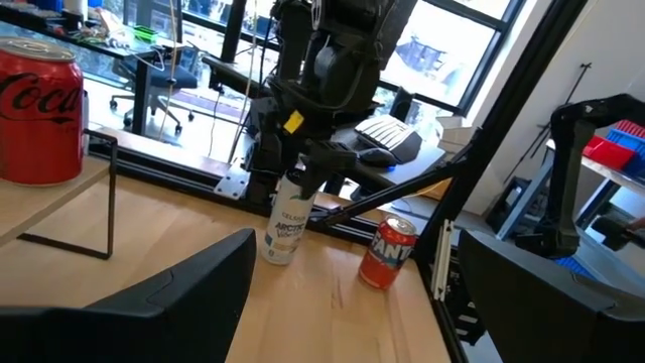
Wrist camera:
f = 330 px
Compared with the jaws, the red Coca-Cola can located at column 41, row 75 is off to the left.
The camera's distance to the red Coca-Cola can located at column 41, row 75 comes out to 0.26 m.
In the end effector frame, the vertical misalignment between the approach axis and the red Coca-Cola can located at column 41, row 75 is 0.05 m up.
